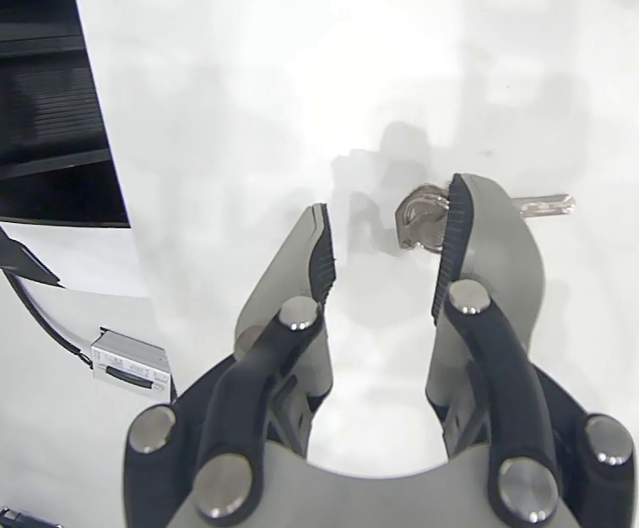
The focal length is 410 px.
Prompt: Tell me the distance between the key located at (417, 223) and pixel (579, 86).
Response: 0.072 meters

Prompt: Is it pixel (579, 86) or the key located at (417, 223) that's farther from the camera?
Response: the key located at (417, 223)

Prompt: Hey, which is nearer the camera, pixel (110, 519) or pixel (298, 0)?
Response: pixel (298, 0)

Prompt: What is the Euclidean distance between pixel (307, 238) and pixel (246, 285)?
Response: 0.088 meters

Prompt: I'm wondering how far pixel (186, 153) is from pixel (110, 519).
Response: 2.387 meters

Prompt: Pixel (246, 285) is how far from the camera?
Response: 0.193 meters

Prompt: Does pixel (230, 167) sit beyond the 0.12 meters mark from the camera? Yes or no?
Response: yes

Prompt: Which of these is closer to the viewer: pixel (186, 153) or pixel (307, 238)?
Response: pixel (307, 238)

